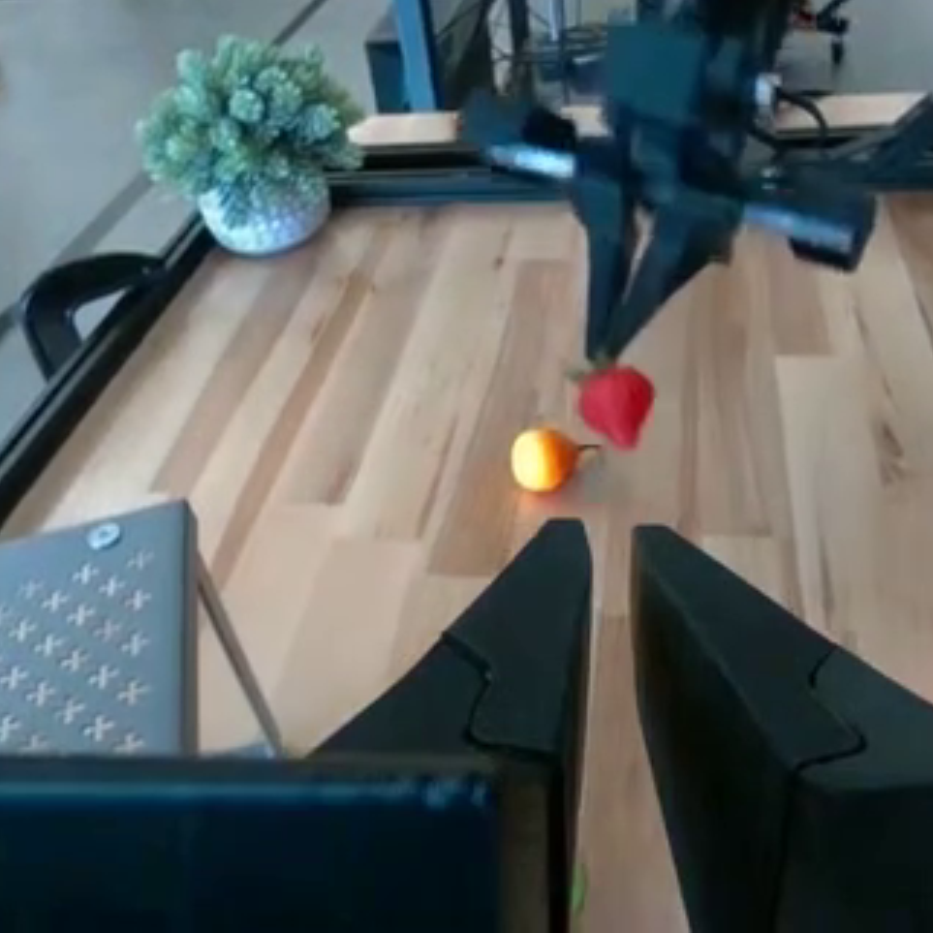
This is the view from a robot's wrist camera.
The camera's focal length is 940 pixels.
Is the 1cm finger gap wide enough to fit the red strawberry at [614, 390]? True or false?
False.
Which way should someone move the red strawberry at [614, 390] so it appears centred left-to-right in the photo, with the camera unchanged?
left
